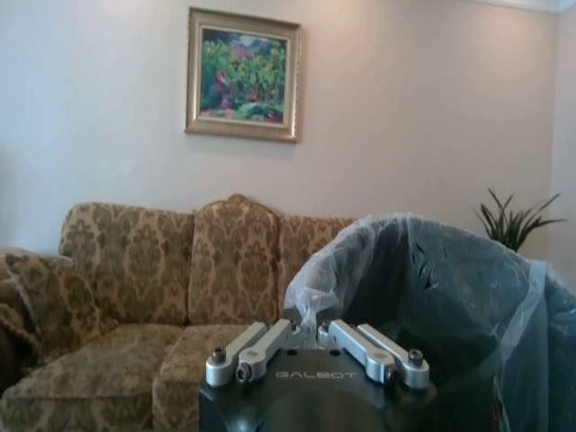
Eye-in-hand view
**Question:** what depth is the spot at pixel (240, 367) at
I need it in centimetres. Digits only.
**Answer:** 14.7

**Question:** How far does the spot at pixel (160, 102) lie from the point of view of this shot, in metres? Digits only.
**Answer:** 2.045

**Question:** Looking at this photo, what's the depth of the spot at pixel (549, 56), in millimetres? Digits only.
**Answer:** 2476

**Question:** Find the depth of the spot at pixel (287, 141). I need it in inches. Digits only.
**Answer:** 84.8

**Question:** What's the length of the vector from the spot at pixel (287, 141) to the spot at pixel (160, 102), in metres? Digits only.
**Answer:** 0.915

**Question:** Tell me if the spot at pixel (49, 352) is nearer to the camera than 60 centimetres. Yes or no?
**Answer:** no

